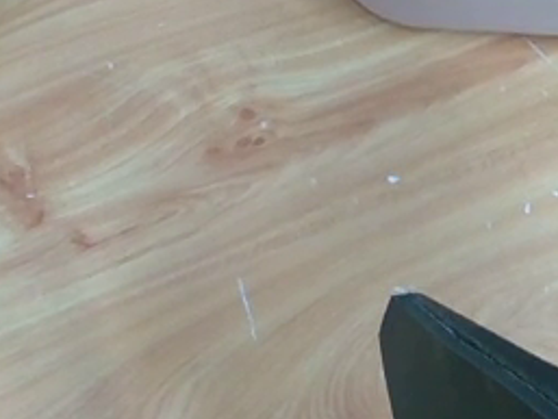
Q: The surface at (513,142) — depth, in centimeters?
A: 35.9cm
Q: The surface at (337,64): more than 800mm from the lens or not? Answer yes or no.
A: No
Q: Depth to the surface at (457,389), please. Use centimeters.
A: 12.3cm
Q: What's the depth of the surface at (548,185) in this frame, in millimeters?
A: 356mm
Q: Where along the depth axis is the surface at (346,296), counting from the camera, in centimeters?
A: 34.5cm
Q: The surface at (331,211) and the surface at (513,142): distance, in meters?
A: 0.071m
